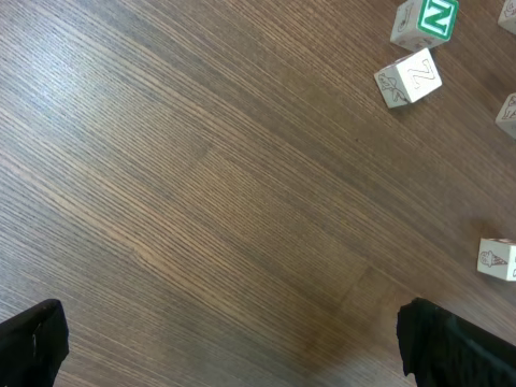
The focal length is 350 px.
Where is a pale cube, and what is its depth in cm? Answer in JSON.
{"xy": [509, 257], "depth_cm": 28.4}
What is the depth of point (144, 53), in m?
0.240
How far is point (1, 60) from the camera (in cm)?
22.2
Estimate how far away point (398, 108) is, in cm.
28.3
